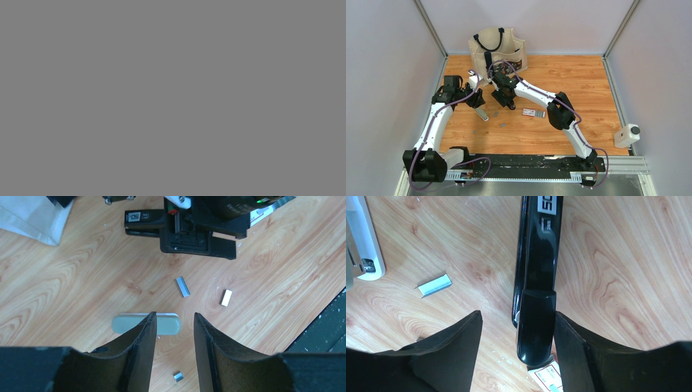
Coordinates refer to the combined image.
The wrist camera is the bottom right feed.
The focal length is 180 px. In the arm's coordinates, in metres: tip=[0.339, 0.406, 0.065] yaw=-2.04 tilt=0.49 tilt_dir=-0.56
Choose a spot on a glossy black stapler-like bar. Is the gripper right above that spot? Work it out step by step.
Glossy black stapler-like bar: pixel (537, 277)
Spot straight below the gripper: (510, 294)
Error right in the picture ~ 0.021 m
Error up in the picture ~ 0.033 m
Picture right, in the arm's axes = (cos(yaw), sin(yaw)) = (cos(-2.04), sin(-2.04)) = (-0.452, -0.892)
Picture up, in the arm's axes = (-sin(yaw), cos(yaw)) = (0.892, -0.452)
Move = error right * picture right + error up * picture up = 0.021 * (-0.452, -0.892) + 0.033 * (0.892, -0.452) = (0.020, -0.034) m
Goal = tip + move = (0.339, 0.406) + (0.020, -0.034) = (0.359, 0.372) m
Length of the move = sqrt(0.020**2 + (-0.034)**2) = 0.039 m
Lined up (within 0.02 m)? 0.039 >= 0.02, so no
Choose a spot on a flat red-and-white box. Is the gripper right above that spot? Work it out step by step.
Flat red-and-white box: pixel (548, 375)
Spot straight below the gripper: (510, 294)
Error right in the picture ~ 0.046 m
Error up in the picture ~ -0.113 m
Picture right, in the arm's axes = (cos(yaw), sin(yaw)) = (cos(-2.04), sin(-2.04)) = (-0.452, -0.892)
Picture up, in the arm's axes = (-sin(yaw), cos(yaw)) = (0.892, -0.452)
Move = error right * picture right + error up * picture up = 0.046 * (-0.452, -0.892) + (-0.113) * (0.892, -0.452) = (-0.122, 0.010) m
Goal = tip + move = (0.339, 0.406) + (-0.122, 0.010) = (0.217, 0.416) m
Length of the move = sqrt((-0.122)**2 + 0.010**2) = 0.122 m
Lined up (within 0.02 m)? 0.122 >= 0.02, so no
